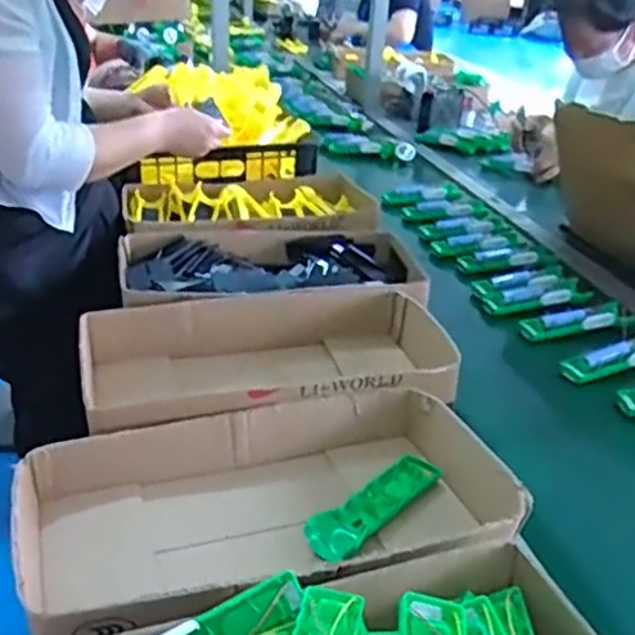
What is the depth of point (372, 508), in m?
0.713
